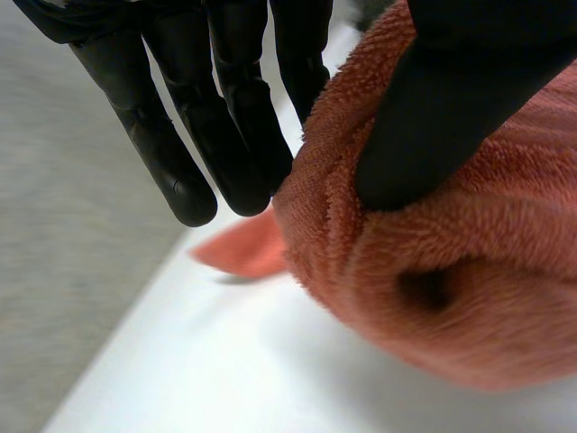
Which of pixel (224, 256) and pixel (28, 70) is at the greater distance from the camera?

pixel (28, 70)

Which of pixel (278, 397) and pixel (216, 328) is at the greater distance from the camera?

pixel (216, 328)

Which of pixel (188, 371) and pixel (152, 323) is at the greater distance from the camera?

pixel (152, 323)

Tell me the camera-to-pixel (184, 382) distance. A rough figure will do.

37 centimeters

